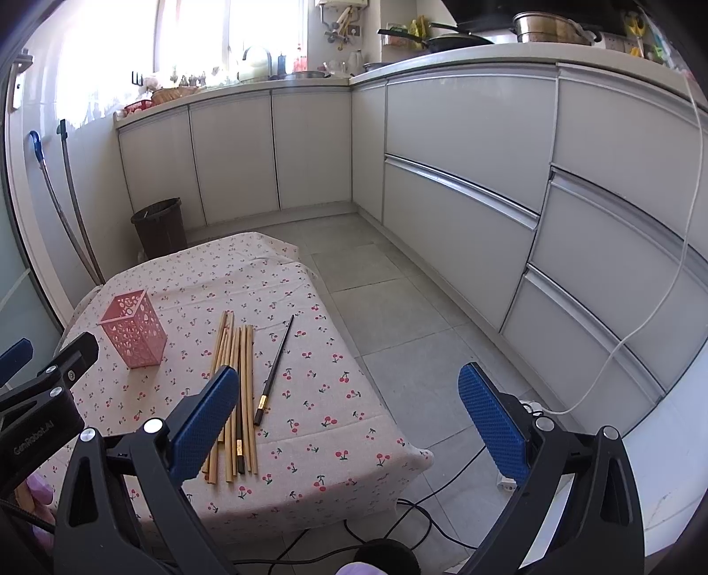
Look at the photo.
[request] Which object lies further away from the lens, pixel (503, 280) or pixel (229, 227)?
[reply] I'd go with pixel (229, 227).
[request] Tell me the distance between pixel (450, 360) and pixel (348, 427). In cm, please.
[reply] The distance is about 48.1 cm.
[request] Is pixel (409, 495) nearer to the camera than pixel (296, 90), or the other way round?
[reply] I'd say pixel (409, 495).
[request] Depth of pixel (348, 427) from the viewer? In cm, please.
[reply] Roughly 28.1 cm from the viewpoint.
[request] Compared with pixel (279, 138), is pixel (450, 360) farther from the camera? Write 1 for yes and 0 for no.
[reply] 0
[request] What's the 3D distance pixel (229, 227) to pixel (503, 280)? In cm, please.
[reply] Close to 128.3 cm.
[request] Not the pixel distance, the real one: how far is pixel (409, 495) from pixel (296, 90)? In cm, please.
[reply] About 152.9 cm.
